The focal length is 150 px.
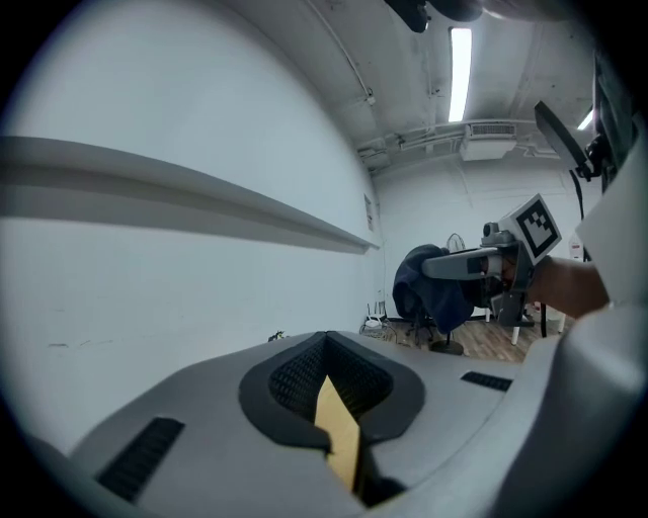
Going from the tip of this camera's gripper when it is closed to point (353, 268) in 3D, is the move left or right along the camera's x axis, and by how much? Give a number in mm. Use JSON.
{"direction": "right", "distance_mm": 340}

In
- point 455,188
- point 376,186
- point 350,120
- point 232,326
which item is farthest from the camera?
point 376,186

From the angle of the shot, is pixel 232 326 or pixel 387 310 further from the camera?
pixel 387 310

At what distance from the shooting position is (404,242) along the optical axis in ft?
8.339

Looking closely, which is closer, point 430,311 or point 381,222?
point 430,311

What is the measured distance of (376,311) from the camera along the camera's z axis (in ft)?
7.259

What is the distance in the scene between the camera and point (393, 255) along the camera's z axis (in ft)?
8.642

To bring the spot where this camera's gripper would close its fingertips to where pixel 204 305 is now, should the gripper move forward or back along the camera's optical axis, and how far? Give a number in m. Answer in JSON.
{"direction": "forward", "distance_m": 0.345}

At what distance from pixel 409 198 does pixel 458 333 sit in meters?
2.396

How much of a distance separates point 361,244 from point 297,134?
160.3cm

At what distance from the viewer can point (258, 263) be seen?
69.0 cm

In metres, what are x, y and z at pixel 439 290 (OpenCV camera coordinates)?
(0.159, 0.045, 0.178)

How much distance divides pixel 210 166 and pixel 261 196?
0.228m

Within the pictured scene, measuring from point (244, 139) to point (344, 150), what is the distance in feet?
4.814

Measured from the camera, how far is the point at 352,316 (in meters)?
1.643

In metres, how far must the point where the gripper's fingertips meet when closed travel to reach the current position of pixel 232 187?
0.569

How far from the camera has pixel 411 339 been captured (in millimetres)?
1869

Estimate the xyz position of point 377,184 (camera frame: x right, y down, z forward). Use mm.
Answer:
(1072, -1500, 2839)

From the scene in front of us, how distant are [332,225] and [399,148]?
2.228 metres

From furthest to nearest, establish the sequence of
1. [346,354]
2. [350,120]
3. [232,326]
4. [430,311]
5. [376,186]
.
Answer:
[376,186] → [350,120] → [232,326] → [430,311] → [346,354]

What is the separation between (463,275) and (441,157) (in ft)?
11.515

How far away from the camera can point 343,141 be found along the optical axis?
1589 mm

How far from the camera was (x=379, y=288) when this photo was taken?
8.367 ft

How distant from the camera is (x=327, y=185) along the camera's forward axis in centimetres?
107.0

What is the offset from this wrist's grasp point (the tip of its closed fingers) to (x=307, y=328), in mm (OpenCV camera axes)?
(-122, 416, 851)

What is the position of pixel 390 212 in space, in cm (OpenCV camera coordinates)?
(124.9, -86.0, 270.0)
